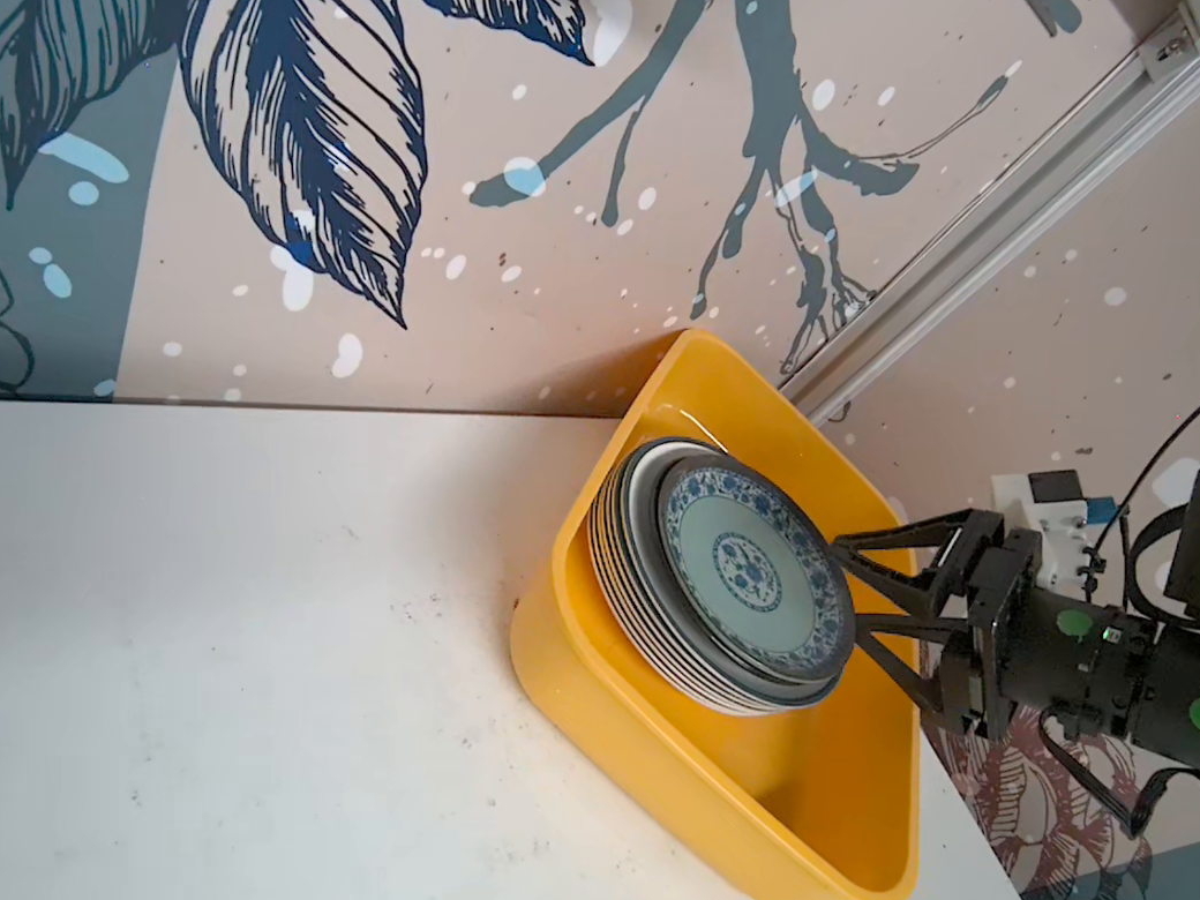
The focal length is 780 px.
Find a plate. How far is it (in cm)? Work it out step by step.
Pixel: (744, 546)
Edges: (688, 460), (825, 681)
Size in pixels = sqrt((825 - 688)**2 + (681 - 460)**2) = 260 px
Real size ~ 15.3 cm
Distance from the camera = focal length * real size / size in pixels = 780 * 15.3 / 260 = 45.9 cm
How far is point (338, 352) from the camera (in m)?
0.431
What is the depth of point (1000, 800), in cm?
63.9
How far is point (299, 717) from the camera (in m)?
0.330
